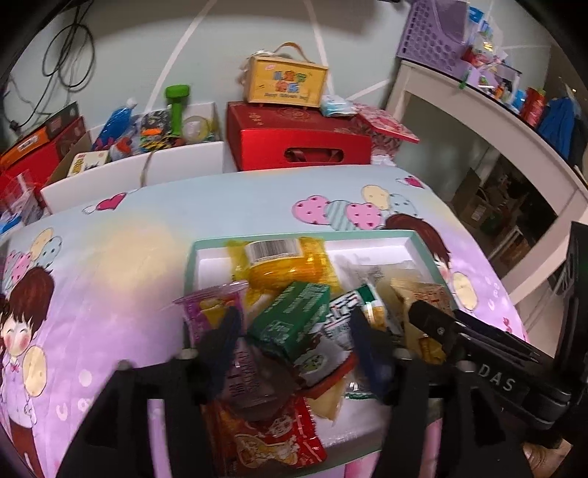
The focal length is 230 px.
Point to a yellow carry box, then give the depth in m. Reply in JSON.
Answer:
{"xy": [284, 79], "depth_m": 0.451}

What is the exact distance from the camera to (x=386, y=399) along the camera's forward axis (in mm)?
63

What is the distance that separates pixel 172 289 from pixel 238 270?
0.079 metres

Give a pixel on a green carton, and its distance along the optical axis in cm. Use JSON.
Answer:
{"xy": [294, 313], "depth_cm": 16.6}

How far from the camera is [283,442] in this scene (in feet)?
0.352

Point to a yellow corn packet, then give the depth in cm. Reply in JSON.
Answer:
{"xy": [283, 268], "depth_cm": 20.0}

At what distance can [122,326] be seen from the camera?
6.81 inches

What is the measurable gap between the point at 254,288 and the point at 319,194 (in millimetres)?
210

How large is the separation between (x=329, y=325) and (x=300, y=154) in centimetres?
38.3

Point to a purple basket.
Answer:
[434,33]

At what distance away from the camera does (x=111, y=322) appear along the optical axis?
171mm

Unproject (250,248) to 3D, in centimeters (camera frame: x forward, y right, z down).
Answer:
(20.6, -3.9, -0.4)

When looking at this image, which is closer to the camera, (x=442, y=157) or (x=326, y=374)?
(x=326, y=374)

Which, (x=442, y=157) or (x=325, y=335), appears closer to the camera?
(x=325, y=335)

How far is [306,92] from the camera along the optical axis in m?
0.495

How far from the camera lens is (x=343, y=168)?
42.3 cm

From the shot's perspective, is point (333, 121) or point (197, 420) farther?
point (333, 121)

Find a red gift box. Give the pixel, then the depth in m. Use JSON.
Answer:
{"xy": [294, 139], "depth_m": 0.430}

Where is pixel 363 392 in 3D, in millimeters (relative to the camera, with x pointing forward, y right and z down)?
(164, 62, 123)

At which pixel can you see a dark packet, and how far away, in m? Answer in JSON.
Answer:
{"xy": [254, 374], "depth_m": 0.147}

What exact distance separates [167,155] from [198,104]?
0.319 m

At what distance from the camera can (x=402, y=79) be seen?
1.723 ft

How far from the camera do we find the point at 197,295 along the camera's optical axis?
0.172m
